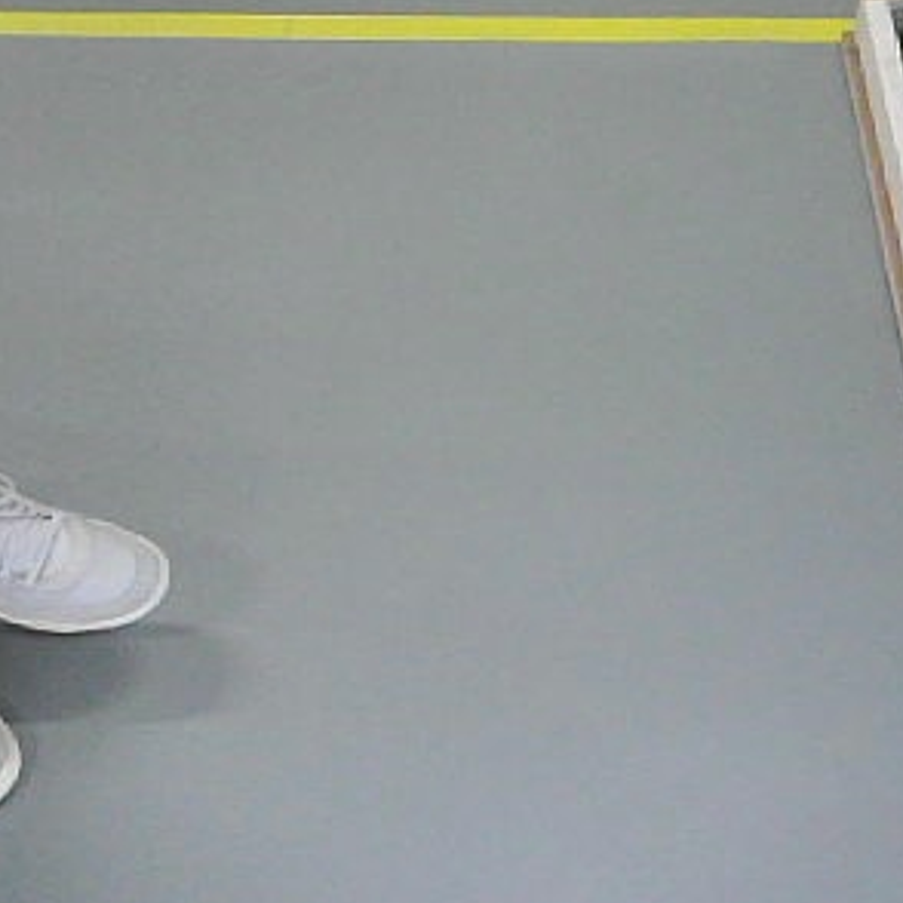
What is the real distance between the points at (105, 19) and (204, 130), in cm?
28.0
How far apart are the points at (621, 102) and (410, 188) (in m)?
0.33
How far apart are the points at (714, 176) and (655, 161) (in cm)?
8.0
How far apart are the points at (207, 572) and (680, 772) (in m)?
0.52
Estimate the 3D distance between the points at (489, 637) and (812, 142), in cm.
81.9
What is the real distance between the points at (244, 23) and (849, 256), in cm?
91.5
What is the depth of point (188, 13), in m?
2.11
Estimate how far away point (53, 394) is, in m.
1.70
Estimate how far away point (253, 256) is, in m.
1.81
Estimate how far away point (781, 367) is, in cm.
170.2
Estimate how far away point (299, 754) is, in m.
1.41
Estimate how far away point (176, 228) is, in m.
1.86
